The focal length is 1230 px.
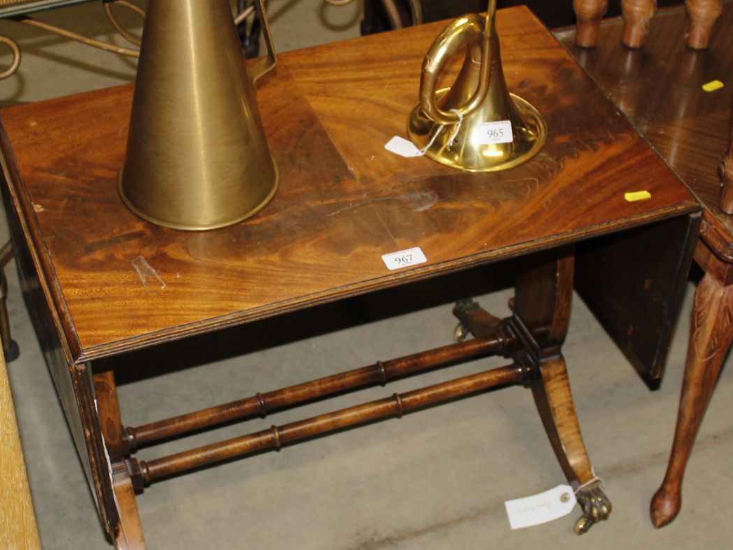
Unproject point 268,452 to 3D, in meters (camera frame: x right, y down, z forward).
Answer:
(-0.17, 0.30, 2.13)

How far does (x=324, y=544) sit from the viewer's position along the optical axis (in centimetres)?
202

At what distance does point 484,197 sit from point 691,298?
3.31 feet

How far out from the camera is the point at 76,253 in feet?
4.95

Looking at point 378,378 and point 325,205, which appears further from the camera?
point 378,378

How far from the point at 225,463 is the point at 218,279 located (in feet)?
2.23

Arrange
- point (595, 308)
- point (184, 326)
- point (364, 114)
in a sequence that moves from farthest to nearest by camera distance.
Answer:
point (595, 308), point (364, 114), point (184, 326)

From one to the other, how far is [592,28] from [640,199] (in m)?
0.53

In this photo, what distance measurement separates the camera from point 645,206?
5.28 ft

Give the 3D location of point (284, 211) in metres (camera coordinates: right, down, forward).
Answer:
(-0.11, -0.08, 1.57)

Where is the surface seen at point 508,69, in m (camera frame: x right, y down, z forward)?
(0.21, -0.31, 1.83)

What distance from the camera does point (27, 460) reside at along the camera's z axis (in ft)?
6.98

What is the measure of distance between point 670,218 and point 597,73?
16.7 inches

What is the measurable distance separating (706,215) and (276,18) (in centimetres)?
164

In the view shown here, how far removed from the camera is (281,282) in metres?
1.48

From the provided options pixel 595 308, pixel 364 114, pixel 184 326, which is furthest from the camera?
pixel 595 308

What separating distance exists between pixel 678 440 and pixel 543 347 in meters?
0.27

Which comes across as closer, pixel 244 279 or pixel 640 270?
pixel 244 279

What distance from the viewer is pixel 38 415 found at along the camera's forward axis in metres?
2.21

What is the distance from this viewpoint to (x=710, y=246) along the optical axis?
176cm

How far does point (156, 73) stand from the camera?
140 centimetres

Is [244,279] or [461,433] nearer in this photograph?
[244,279]

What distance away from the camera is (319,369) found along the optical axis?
2.30m
